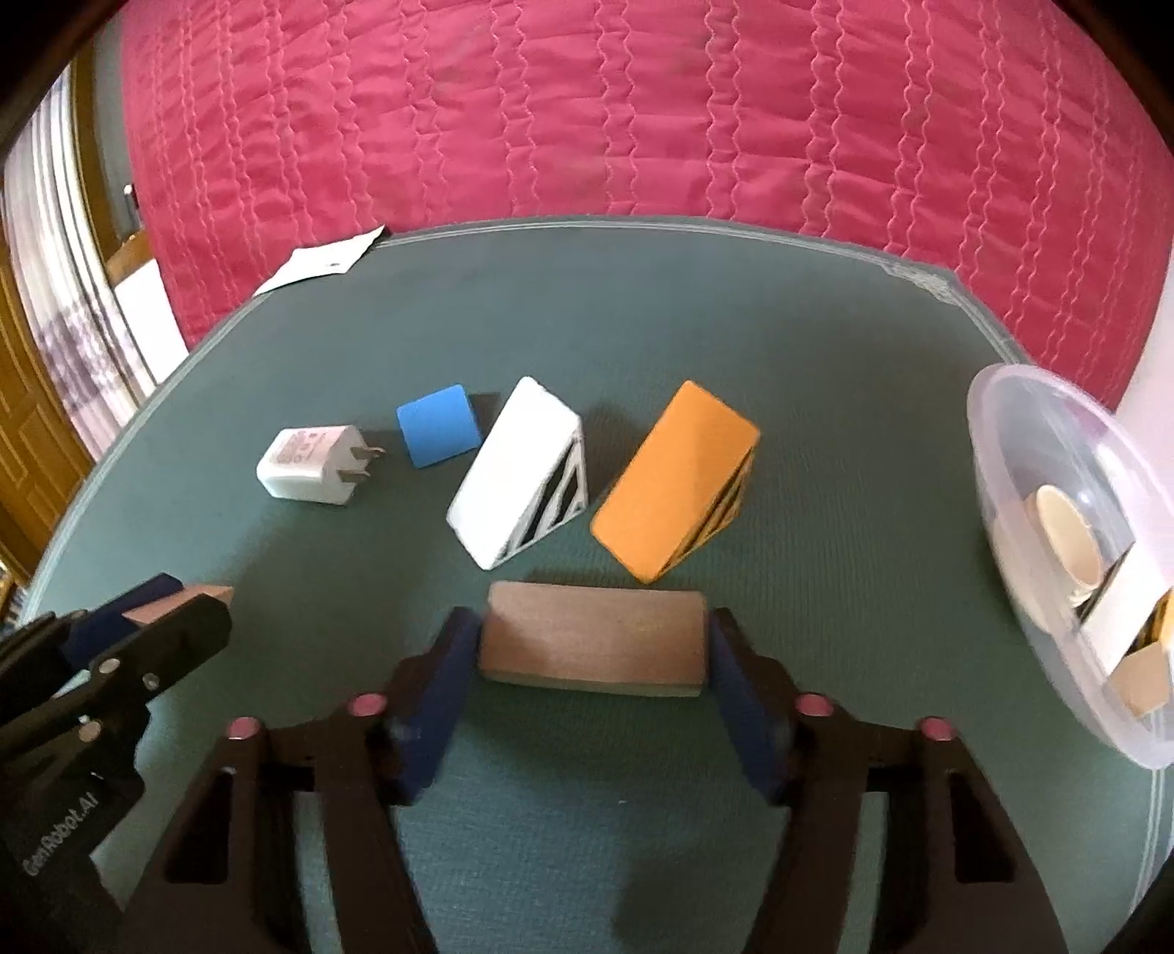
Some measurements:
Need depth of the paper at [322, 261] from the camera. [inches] 15.2 in.
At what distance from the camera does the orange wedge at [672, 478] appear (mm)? 133 mm.
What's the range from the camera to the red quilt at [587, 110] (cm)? 31.4 cm.
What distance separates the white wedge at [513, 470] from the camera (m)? 0.138 m.
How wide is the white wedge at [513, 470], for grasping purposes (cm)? 4.0 cm.
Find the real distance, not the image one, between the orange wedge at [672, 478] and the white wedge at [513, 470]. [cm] 4.8 cm.
